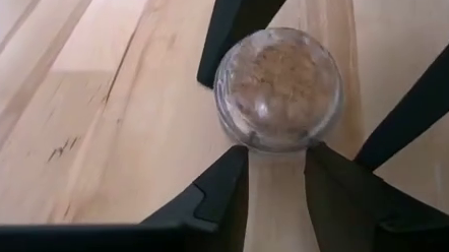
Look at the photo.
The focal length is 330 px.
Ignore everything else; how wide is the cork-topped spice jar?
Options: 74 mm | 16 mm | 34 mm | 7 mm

34 mm

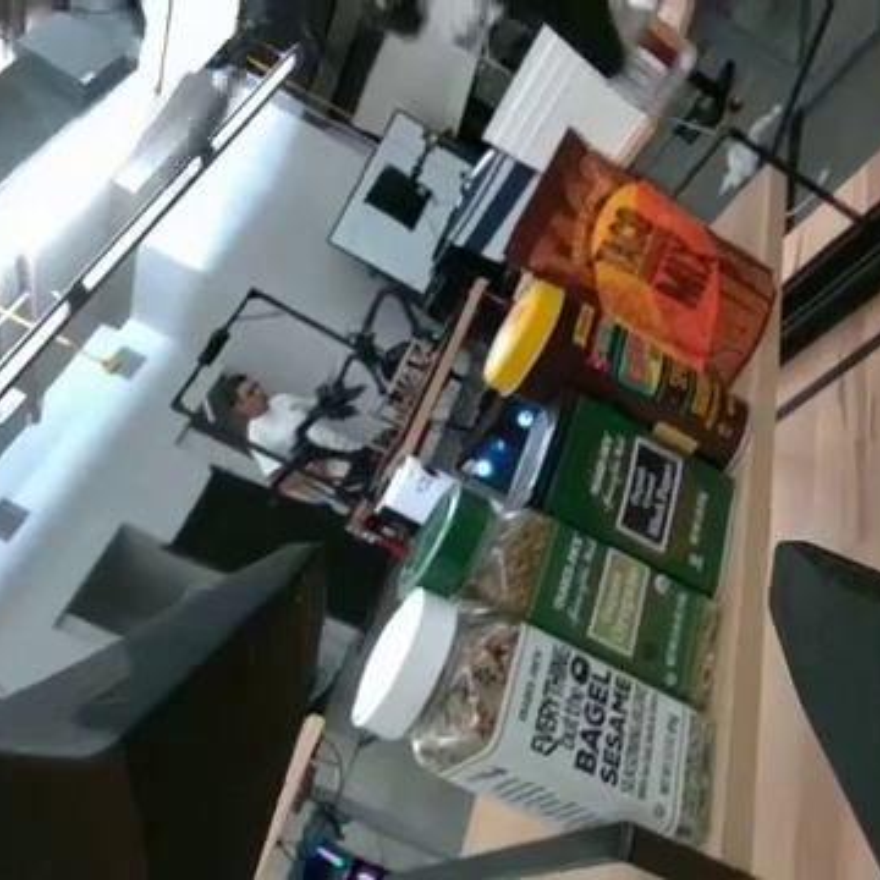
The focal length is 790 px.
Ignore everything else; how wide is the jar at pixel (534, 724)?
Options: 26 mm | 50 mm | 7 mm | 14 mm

50 mm

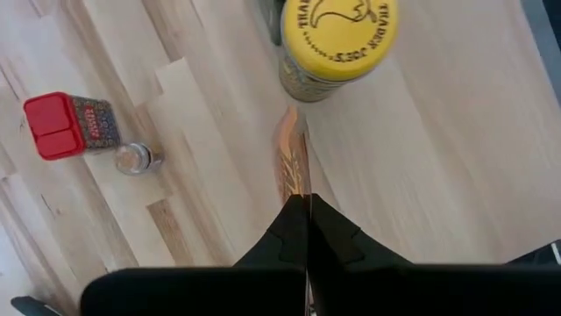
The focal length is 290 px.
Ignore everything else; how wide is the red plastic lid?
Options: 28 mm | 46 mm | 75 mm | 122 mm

46 mm

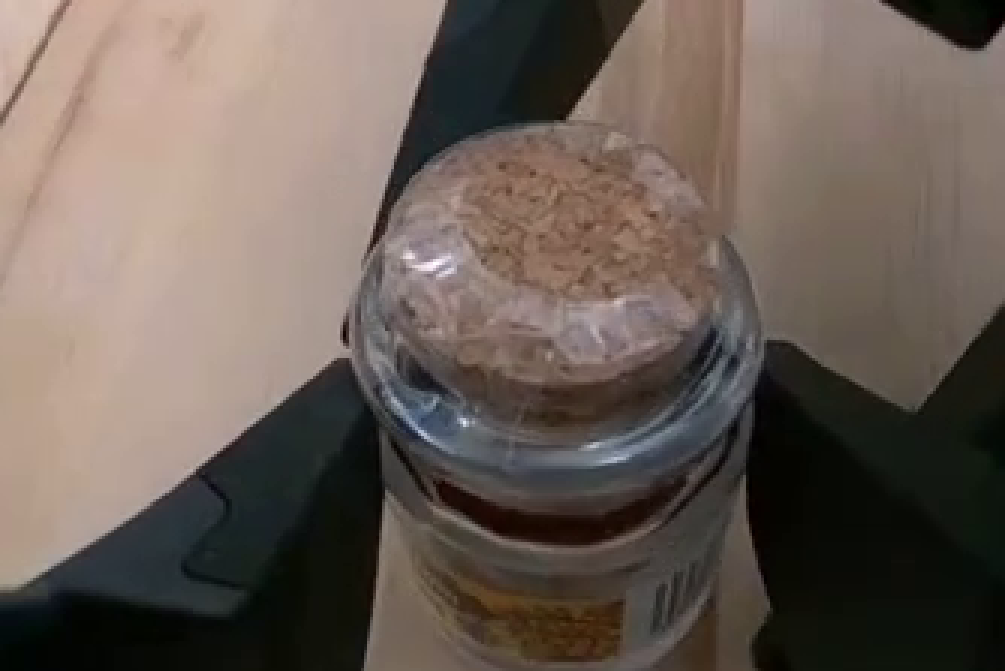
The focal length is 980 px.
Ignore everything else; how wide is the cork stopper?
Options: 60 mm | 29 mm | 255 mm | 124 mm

29 mm

